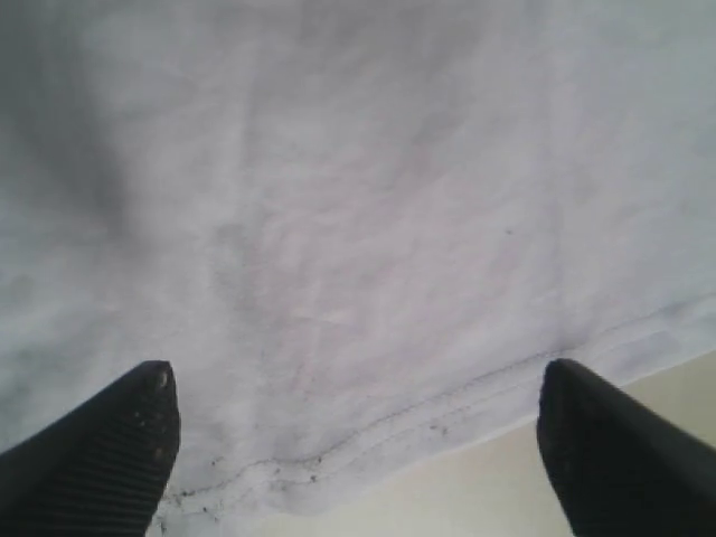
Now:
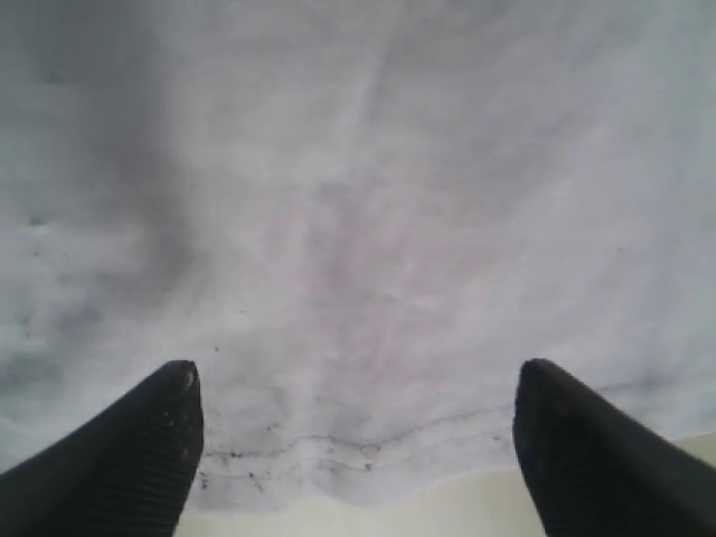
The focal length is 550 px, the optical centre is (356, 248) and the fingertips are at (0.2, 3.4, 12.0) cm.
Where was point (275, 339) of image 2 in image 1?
[204, 379]
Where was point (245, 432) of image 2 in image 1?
[192, 471]
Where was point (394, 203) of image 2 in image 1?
[289, 232]
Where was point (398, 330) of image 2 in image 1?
[319, 347]
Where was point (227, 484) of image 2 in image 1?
[184, 523]
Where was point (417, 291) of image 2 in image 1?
[328, 308]
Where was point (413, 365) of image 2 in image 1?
[339, 376]
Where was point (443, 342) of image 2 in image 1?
[363, 350]
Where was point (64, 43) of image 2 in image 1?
out of view
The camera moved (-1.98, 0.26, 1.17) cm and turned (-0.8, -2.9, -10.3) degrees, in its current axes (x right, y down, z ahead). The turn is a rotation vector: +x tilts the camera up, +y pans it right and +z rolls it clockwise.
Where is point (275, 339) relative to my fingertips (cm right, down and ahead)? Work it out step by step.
Same point in image 1: (204, 379)
Lens distortion: small
With the camera's turn undone = (204, 379) rotated by (0.8, 2.9, 10.3) degrees = (214, 343)
Parallax in x = 214 - 275 = -61 px
Pixels from centre = 214 - 356 = -142 px
Depth = (focal length * move right - pixels from centre * move ahead) / parallax = (550 * (-1.98) - (-142) * 1.17) / (-61) = (-1089 - (-166.14)) / (-61) = -922.86 / (-61) = 15.1 cm
Right of the camera = (x - centre x) * depth / focal length = (275 - 356) * 15.1 / 550 = -2.2 cm
Down from the camera = (y - centre y) * depth / focal length = (339 - 248) * 15.1 / 550 = 2.5 cm
Offset = (right, down, depth) - fingertips = (-2.2, 2.5, 15.1) - (0.2, 3.4, 12.0) = (-2.4, -0.9, 3.1) cm
Between the fingers? no
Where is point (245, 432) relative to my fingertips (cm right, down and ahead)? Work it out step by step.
Same point in image 1: (192, 471)
Lens distortion: small
With the camera's turn undone = (192, 471) rotated by (0.8, 2.9, 10.3) degrees = (187, 429)
Parallax in x = 187 - 245 = -58 px
Pixels from centre = 187 - 356 = -169 px
Depth = (focal length * move right - pixels from centre * move ahead) / parallax = (550 * (-1.98) - (-169) * 1.17) / (-58) = (-1089 - (-197.73)) / (-58) = -891.27 / (-58) = 15.4 cm
Right of the camera = (x - centre x) * depth / focal length = (245 - 356) * 15.4 / 550 = -3.1 cm
Down from the camera = (y - centre y) * depth / focal length = (432 - 248) * 15.4 / 550 = 5.2 cm
Offset = (right, down, depth) - fingertips = (-3.1, 5.2, 15.4) - (0.2, 3.4, 12.0) = (-3.3, 1.8, 3.4) cm
Between the fingers? no
